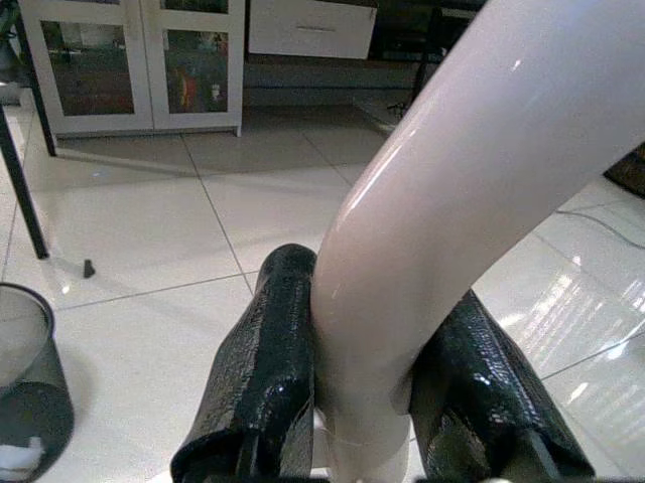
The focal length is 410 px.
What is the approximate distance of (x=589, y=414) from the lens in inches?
32.58

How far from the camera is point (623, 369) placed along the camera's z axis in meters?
0.926

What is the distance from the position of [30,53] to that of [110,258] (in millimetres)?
677

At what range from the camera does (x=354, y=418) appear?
75 millimetres

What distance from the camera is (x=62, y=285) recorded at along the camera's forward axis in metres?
0.896

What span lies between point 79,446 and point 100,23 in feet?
3.712

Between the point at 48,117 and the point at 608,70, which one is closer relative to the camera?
the point at 608,70

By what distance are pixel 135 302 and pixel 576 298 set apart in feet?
3.635

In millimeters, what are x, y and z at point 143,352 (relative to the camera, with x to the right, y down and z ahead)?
(-347, 224, 799)

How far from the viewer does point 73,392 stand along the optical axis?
728 millimetres

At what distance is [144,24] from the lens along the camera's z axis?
123.9 centimetres

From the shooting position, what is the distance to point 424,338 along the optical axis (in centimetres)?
6.3

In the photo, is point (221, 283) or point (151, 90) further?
point (151, 90)

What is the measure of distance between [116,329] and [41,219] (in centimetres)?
44.3

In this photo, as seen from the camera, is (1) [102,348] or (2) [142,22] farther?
(2) [142,22]

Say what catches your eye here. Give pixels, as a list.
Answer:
- dustpan handle (454, 192)

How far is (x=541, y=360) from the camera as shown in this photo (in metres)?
0.913

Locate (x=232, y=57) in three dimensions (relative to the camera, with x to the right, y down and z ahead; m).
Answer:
(-0.305, -0.616, 1.394)
